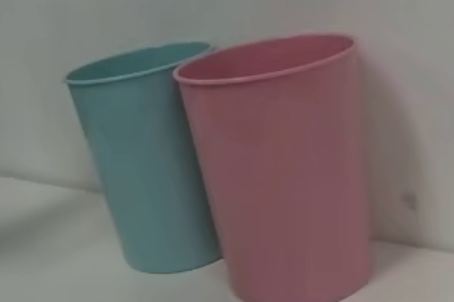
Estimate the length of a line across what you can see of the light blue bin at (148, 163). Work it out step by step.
Actual span ≈ 26.3 cm
Edges: (137, 50), (147, 273)
Span in the image = √((147 − 137)² + (273 − 50)²) = 223 px
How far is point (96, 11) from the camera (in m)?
0.744
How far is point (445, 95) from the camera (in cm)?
52.5
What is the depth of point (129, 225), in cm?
63.9
